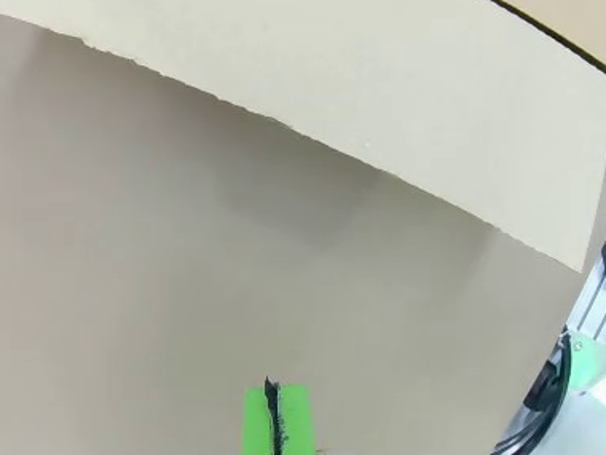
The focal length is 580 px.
lens-to-spot at pixel <305, 355> distance (cm)	43.0
depth gap the spot at pixel <278, 216> vs the spot at pixel <415, 139> (cm)	13.3
direct distance the spot at pixel <509, 80>–the spot at pixel <415, 139> (cm)	6.8
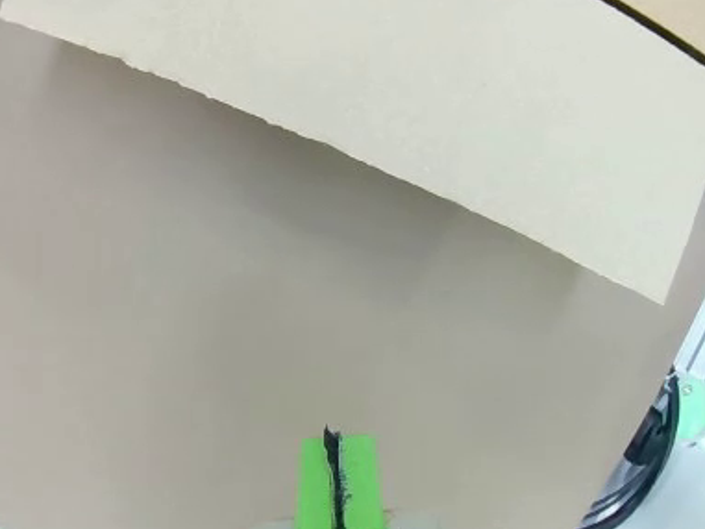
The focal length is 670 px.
lens-to-spot at pixel <43, 39> distance (cm)	37.9
depth gap the spot at pixel <489, 457> vs the spot at pixel <383, 156> (cm)	15.6
direct distance the spot at pixel <43, 39>–the spot at pixel <383, 156> (cm)	24.7
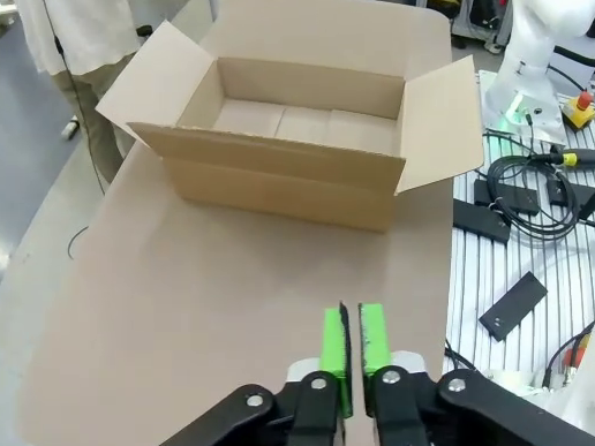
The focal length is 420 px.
lens-to-spot at pixel <472, 91> distance (cm)	55.1
depth gap the spot at pixel <545, 21> vs the spot at pixel <356, 437> (cm)	22.2
direct distance the spot at pixel <473, 206>–the spot at pixel <472, 91> (cm)	32.7
